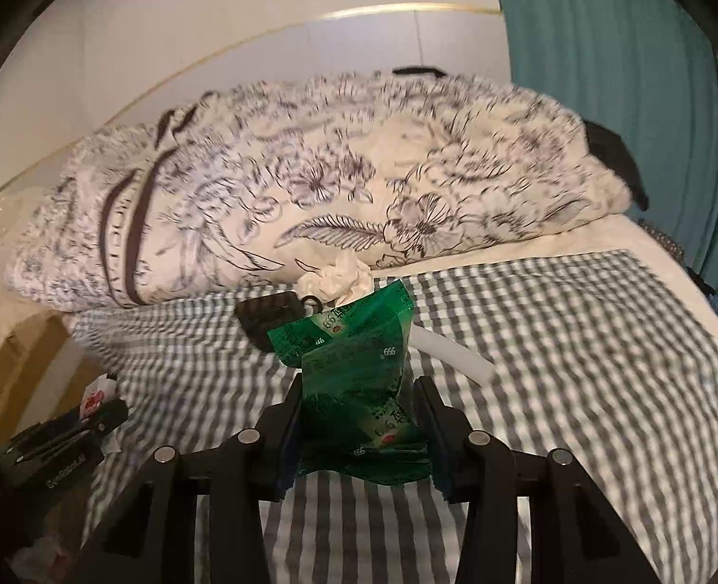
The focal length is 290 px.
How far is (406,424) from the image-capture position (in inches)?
4.17

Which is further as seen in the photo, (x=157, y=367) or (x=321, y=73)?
(x=321, y=73)

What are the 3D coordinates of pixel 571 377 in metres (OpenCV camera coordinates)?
(0.185, 0.072, 0.197)

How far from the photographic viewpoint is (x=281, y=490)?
59 mm

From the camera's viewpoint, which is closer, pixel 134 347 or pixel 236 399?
pixel 236 399

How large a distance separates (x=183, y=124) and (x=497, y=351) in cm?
81.5

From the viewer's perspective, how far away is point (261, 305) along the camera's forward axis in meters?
0.29

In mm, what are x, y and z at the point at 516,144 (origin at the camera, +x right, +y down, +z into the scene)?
(245, -237, 368)

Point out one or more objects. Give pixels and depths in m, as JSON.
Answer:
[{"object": "crumpled tissue", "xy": [336, 277], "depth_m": 0.320}, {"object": "crumpled green packet", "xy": [355, 386], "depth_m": 0.105}]

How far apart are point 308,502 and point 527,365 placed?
0.21m

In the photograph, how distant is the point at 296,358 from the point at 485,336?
7.94 inches

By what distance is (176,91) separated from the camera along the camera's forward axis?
87.9cm

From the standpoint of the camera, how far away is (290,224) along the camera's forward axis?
1.136ft

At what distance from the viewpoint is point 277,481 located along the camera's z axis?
0.06m

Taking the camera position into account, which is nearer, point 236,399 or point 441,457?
point 441,457

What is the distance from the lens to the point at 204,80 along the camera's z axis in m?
0.86

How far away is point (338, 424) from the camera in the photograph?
0.10 m

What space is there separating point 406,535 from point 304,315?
227mm
